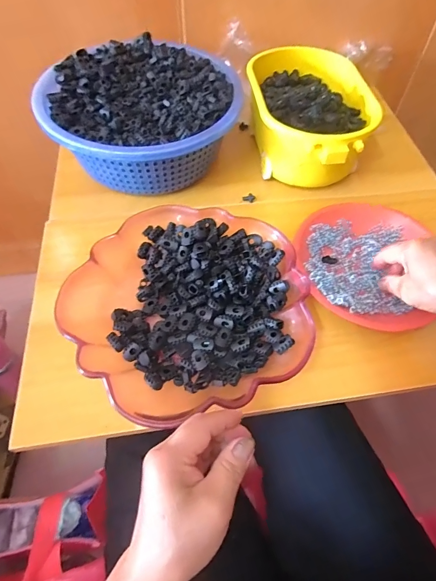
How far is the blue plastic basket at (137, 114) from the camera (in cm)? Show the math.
Endpoints: (30, 100), (244, 100)
True size: about 31.6 cm
Size in pixels = 244 - 30 = 214 px
Focal length: about 360 px
Depth = focal length * true size / size in pixels = 360 * 31.6 / 214 = 53.2 cm
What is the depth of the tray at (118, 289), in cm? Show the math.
Endpoints: (54, 316), (312, 316)
True size: about 28.2 cm
Size in pixels = 312 - 54 = 258 px
Depth = focal length * true size / size in pixels = 360 * 28.2 / 258 = 39.3 cm
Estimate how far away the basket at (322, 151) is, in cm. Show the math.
Endpoints: (309, 46), (309, 188)
True size: about 22.2 cm
Size in pixels = 188 - 46 = 142 px
Depth = focal length * true size / size in pixels = 360 * 22.2 / 142 = 56.3 cm
